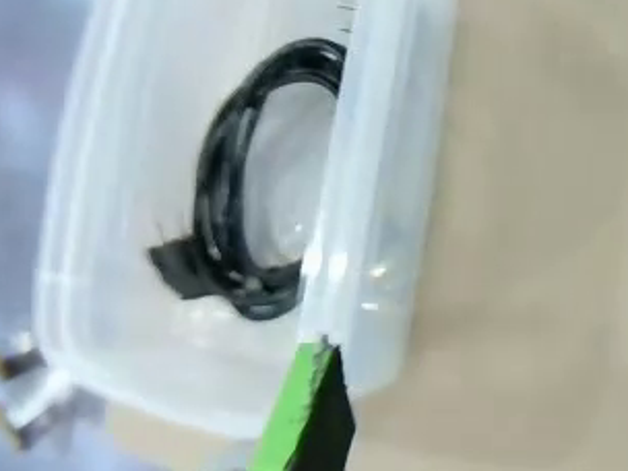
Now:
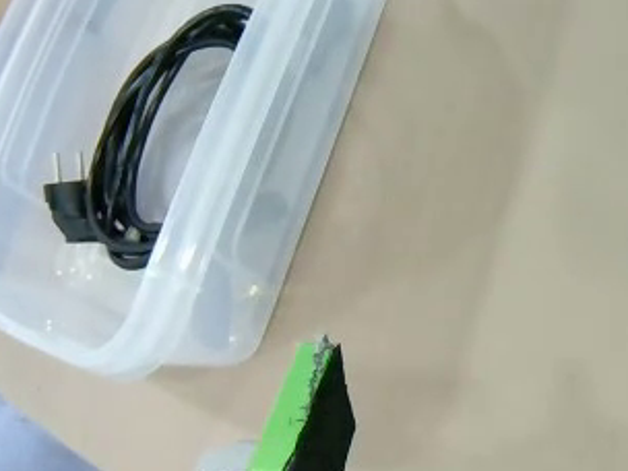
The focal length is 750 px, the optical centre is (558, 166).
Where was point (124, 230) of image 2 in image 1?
[243, 280]
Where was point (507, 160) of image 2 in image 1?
[615, 145]
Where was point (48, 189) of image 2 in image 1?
[152, 252]
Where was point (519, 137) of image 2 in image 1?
[622, 120]
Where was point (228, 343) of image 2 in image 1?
[372, 369]
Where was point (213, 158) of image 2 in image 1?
[340, 210]
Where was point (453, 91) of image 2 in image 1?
[546, 84]
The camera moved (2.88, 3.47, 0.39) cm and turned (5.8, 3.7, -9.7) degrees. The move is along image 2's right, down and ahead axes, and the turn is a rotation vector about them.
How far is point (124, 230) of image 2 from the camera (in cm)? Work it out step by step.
Match in image 1: (243, 280)
Lens distortion: too large to triangulate
Depth ~ 38.0 cm
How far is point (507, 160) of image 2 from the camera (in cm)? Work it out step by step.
Match in image 1: (615, 145)
Lens distortion: small
Corrected for the turn = (615, 145) rotated by (-5.8, -3.7, 9.7) degrees = (563, 226)
Parallax in y = 226 - 160 = 66 px
Pixels from centre = 226 - 166 = 60 px
Depth = (focal length * move down - pixels from centre * move ahead) / parallax = (750 * 3.47 - 60 * 0.39) / 66 = (2602.5 - 23.4) / 66 = 2579.1 / 66 = 39.1 cm
